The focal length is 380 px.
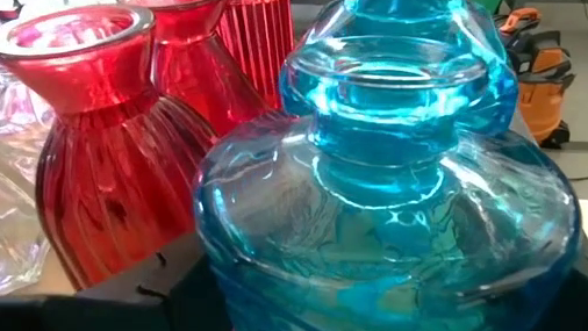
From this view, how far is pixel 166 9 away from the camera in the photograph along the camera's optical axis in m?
0.132

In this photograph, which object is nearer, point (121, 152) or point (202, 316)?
point (202, 316)

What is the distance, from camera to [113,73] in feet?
0.295

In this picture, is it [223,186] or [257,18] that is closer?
[223,186]

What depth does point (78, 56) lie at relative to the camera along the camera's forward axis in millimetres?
83

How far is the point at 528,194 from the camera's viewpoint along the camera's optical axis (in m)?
0.067

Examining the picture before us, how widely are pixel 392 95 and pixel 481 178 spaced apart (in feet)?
0.078

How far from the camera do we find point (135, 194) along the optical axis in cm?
10.4

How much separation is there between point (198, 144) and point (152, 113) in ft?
0.053

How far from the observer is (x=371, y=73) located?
0.230ft

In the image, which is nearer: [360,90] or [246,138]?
[360,90]

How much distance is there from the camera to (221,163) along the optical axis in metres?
0.082

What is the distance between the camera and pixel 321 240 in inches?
2.52

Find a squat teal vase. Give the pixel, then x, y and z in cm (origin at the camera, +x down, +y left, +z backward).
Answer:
(388, 213), at (0.8, -1.7, -6.5)

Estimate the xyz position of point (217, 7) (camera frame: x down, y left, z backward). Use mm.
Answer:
(-59, 28, -140)

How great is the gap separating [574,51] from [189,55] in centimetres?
332.3

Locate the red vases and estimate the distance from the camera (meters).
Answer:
(85,144), 0.098 meters

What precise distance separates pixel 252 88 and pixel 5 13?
11.308 feet

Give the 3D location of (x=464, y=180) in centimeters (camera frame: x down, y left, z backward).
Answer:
(0.3, -3.2, -6.8)
